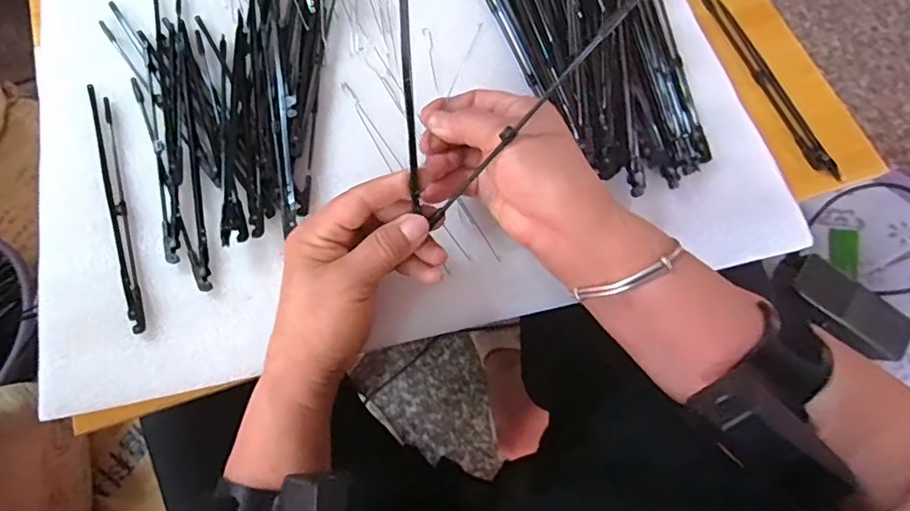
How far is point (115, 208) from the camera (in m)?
0.376
